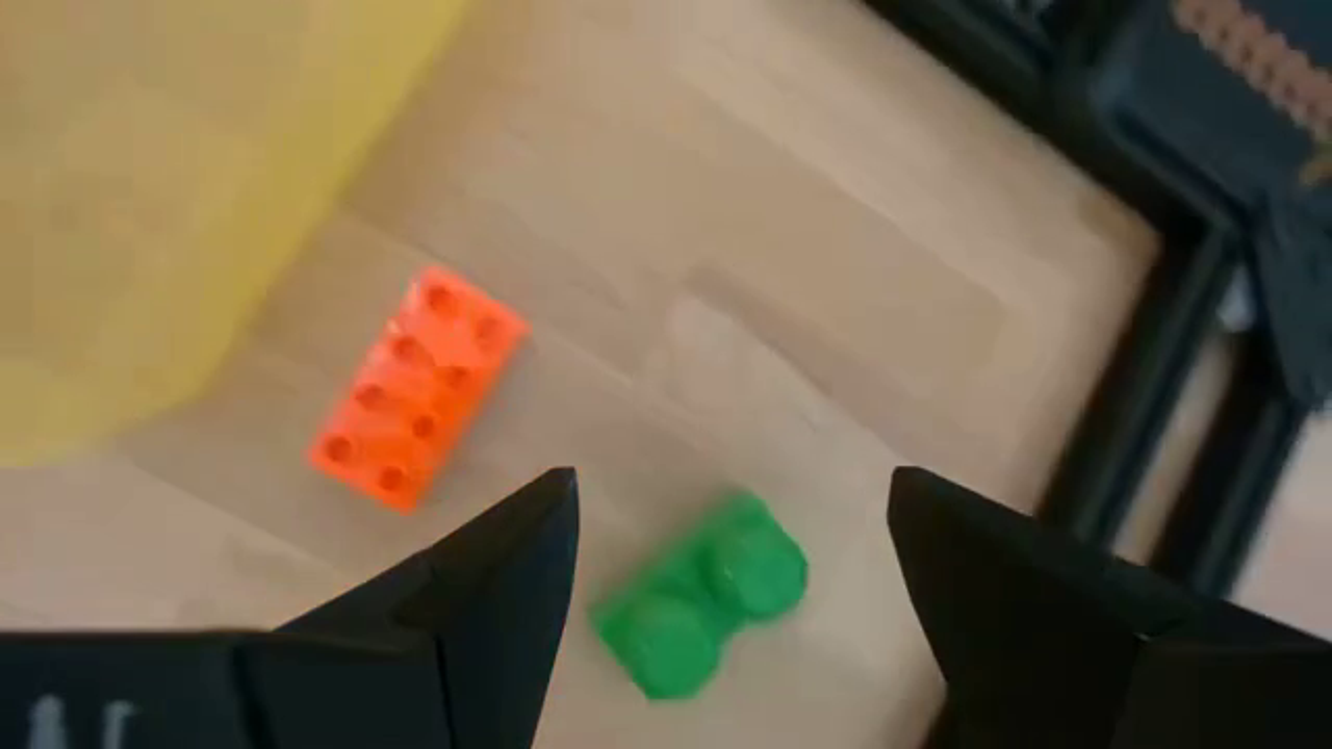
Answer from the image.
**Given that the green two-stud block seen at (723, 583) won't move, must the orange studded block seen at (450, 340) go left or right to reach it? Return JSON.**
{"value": "right"}

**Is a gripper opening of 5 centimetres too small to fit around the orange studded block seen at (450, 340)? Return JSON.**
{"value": false}

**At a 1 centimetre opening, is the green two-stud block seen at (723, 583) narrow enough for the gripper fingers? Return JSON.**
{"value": false}

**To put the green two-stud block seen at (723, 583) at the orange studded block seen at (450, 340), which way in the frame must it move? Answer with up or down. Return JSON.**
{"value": "up"}

